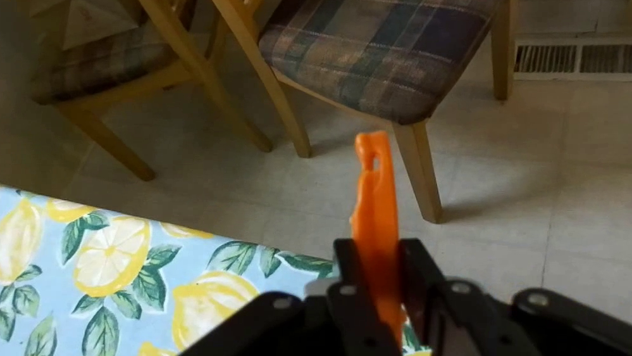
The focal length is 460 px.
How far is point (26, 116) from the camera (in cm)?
143.3
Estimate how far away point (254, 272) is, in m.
0.351
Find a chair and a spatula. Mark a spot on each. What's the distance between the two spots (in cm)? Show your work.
Chair: pixel (388, 45), depth ≈ 80.3 cm
Spatula: pixel (377, 196), depth ≈ 16.7 cm
Difference across the image ≈ 31.1 cm
Depth difference = 80.3 - 16.7 = 63.6 cm
Total distance = √(difference across the image² + depth difference²) = √(31.1² + 63.6²) = 70.8 cm
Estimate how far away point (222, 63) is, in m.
1.628
